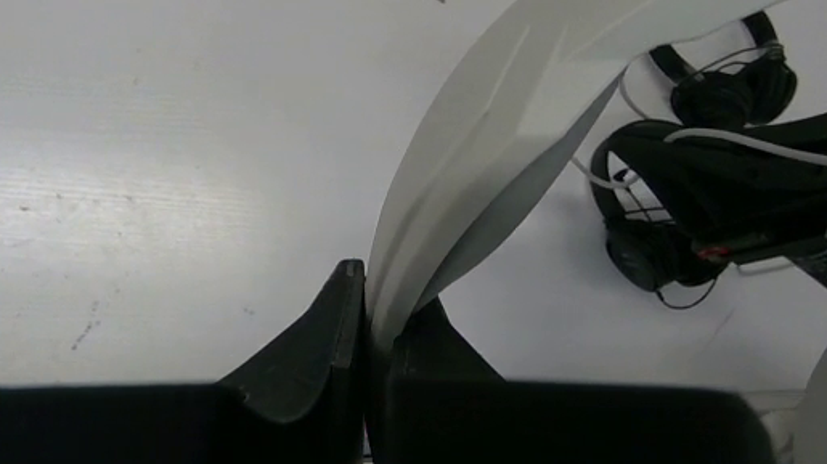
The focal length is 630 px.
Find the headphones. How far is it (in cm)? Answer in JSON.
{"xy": [718, 98], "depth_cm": 61.5}
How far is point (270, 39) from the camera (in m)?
0.552
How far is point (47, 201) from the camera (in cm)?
49.1
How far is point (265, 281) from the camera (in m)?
0.532
